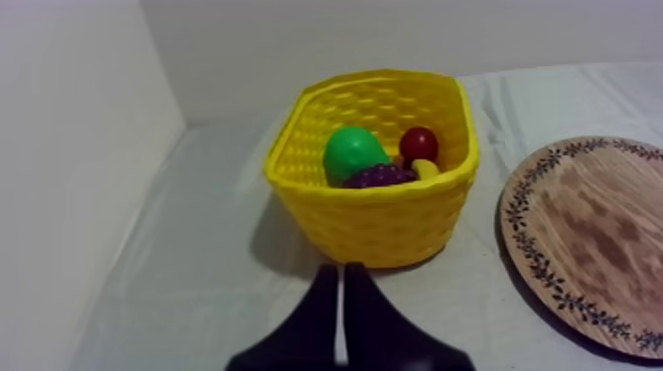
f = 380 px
- Depth to the green pear at (352, 153), please.
- 39.5 centimetres
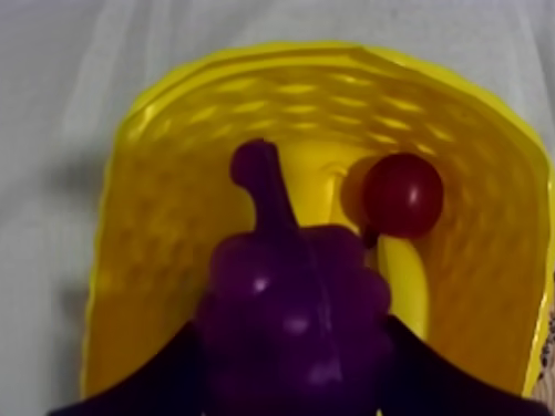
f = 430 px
- Depth to the small red fruit at (403, 194), please.
- 23.9 centimetres
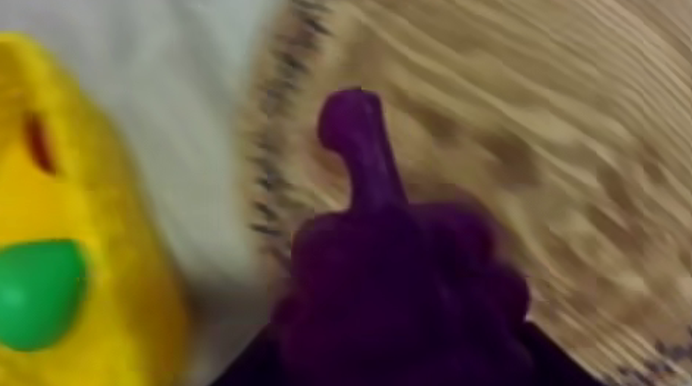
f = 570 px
- Depth to the green fruit at (27, 292), please.
- 30.0 centimetres
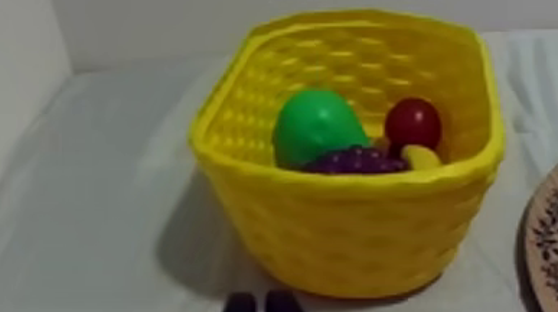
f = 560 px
- Depth to the small red fruit at (413, 123), please.
- 45.0 centimetres
